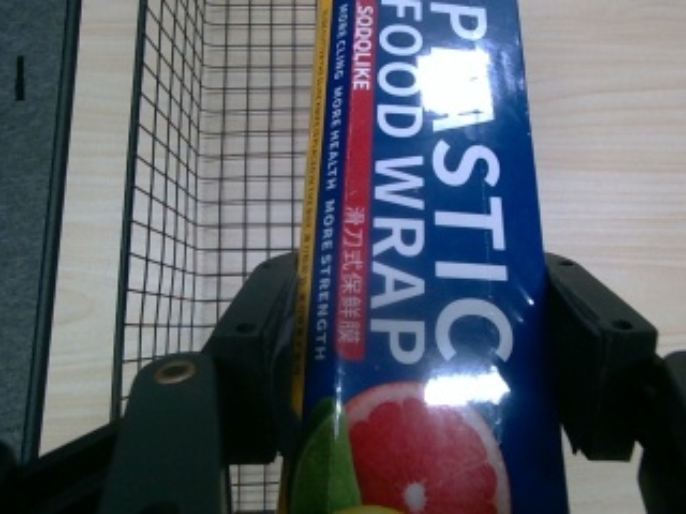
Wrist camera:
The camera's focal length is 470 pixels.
1. distance camera the plastic wrap box @ [419, 258]
8.2 cm
2. I'd like to know which is nearer the camera: the spot at [16, 427] or the spot at [148, 309].
the spot at [148, 309]
3. Say the depth of the spot at [11, 142].
95.0 cm
4. From the camera, how far is the spot at [682, 140]?
25.6 cm
